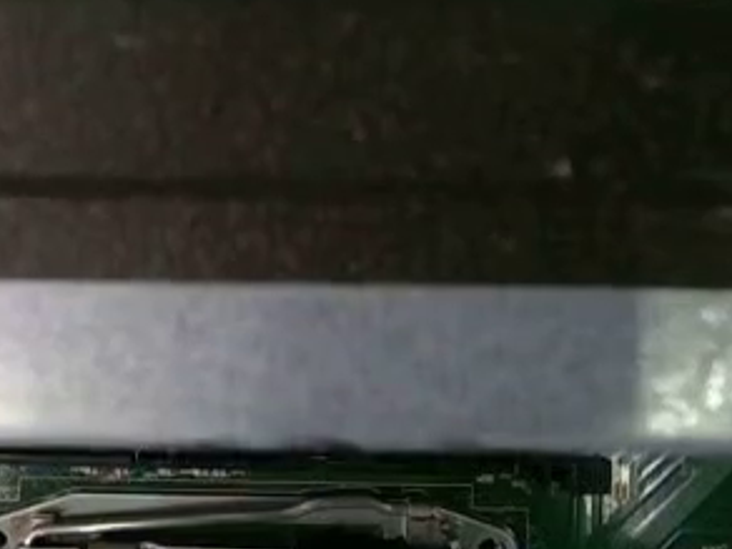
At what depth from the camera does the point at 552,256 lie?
0.134 ft

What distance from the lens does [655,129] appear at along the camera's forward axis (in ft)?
0.13

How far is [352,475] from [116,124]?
0.16 m

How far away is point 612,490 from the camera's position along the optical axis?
197 millimetres

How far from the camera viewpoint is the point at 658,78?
3.9 cm

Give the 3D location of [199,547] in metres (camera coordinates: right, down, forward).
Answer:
(-0.031, 0.050, 0.186)

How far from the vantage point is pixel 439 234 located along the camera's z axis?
40 millimetres

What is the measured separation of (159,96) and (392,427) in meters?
0.02

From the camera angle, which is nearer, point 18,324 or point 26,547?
point 18,324

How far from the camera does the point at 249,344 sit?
4.0 cm

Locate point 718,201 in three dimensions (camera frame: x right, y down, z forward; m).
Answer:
(0.014, -0.003, 0.041)

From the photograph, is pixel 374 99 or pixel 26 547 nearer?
pixel 374 99

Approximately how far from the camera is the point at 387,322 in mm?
40

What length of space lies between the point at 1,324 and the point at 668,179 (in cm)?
2.7

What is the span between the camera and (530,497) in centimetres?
19.5

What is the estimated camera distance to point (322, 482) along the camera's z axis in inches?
7.49

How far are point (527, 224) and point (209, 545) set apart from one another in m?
0.16

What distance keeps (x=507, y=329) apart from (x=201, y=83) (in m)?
0.02

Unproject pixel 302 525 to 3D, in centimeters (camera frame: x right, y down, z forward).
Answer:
(-1.2, 4.7, 18.9)
